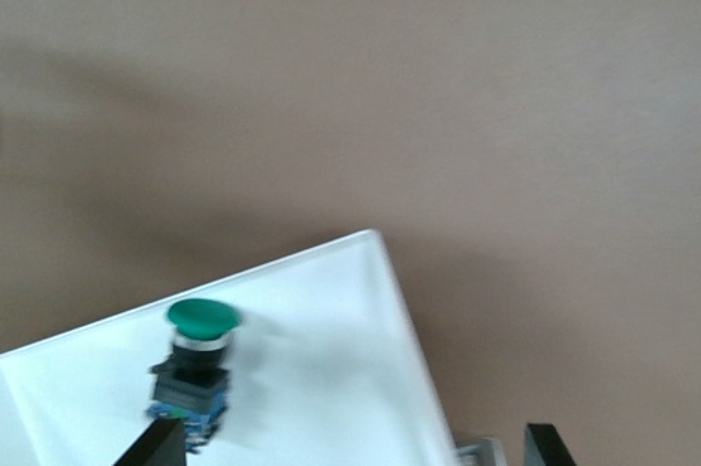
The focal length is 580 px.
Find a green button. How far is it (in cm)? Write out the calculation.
Position in the image: (201, 318)
Edges: (169, 319), (239, 319)
Size in pixels = 239 - 169 = 70 px
True size ≈ 3.7 cm
Depth = focal length × true size / size in pixels = 580 × 3.7 / 70 = 30.7 cm
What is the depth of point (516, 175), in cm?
38.0
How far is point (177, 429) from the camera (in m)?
0.15
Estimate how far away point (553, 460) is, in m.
0.13
